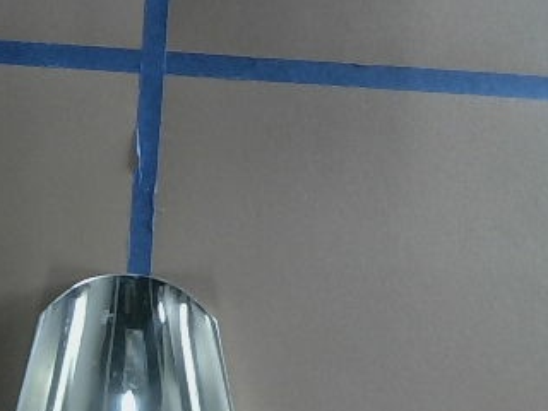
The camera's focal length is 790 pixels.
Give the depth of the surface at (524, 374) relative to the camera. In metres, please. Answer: 0.360
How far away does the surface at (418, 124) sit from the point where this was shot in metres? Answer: 0.346
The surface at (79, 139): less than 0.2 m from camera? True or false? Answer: false
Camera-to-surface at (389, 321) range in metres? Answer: 0.349
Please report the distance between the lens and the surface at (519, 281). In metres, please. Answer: 0.357
